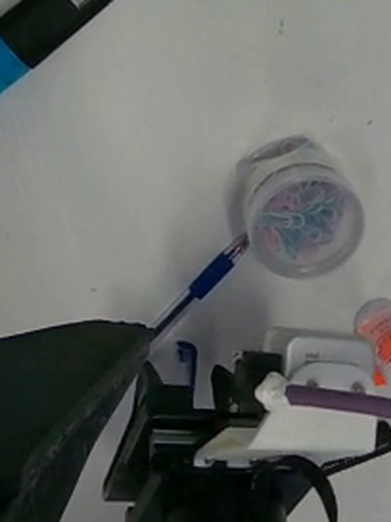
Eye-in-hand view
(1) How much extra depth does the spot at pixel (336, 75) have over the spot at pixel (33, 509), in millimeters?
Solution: About 294 mm further away.
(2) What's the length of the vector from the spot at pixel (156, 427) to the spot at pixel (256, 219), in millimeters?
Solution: Straight line: 105 mm.
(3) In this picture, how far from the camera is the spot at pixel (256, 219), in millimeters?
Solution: Roughly 368 mm.
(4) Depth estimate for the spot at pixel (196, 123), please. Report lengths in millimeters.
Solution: Roughly 385 mm.
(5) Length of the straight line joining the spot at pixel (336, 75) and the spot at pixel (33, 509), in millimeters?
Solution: Around 333 mm, point to point.
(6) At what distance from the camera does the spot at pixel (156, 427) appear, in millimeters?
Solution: That's 346 mm.
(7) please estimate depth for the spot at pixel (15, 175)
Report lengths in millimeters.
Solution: 383 mm.
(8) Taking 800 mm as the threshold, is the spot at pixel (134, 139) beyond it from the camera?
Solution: no
